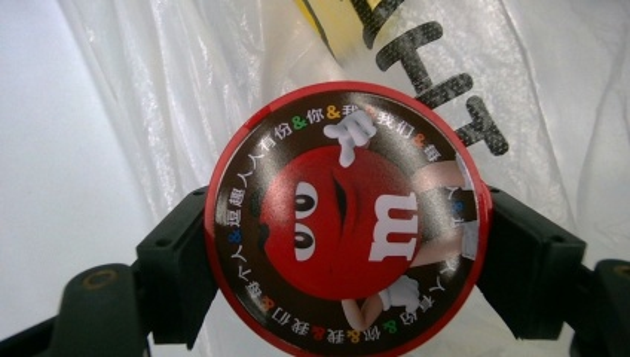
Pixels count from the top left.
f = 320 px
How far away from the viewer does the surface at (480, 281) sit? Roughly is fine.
9 centimetres

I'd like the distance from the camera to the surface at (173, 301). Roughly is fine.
7 centimetres

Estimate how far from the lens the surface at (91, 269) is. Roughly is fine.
7 centimetres

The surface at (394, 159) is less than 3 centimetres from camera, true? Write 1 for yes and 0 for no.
0

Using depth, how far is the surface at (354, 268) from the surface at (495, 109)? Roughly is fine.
19 centimetres

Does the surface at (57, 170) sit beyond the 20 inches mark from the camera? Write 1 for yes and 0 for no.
0

